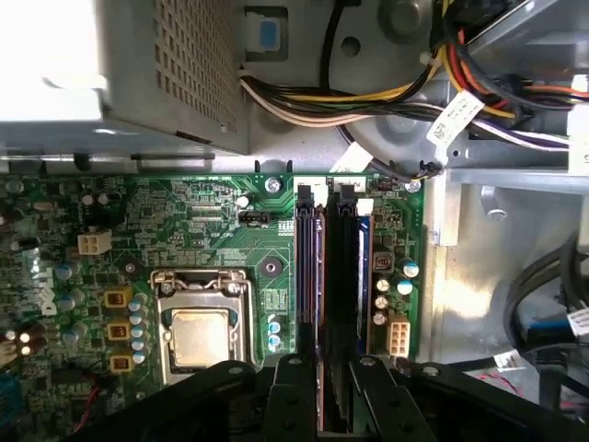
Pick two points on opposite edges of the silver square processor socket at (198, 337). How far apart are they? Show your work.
Real size ≈ 3.1 cm
Edge pixels: (172, 337), (229, 337)
Size in the image = 229 - 172 = 57 px
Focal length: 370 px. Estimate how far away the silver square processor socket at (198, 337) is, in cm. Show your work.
Distance from the camera = focal length × real size / size in the image = 370 × 3.1 / 57 = 20.1 cm
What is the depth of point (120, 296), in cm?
19.0
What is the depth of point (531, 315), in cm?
22.0
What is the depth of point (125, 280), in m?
0.195
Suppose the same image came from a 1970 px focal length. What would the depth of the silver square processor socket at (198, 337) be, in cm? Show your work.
Distance from the camera = focal length × real size / size in the image = 1970 × 3.1 / 57 = 107.1 cm
